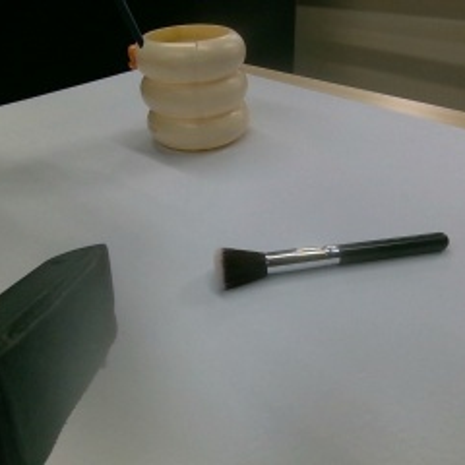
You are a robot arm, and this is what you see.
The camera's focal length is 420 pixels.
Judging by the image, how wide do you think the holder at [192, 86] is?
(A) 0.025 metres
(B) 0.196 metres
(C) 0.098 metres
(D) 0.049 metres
C
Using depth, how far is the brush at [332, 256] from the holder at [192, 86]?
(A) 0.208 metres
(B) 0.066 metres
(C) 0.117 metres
A
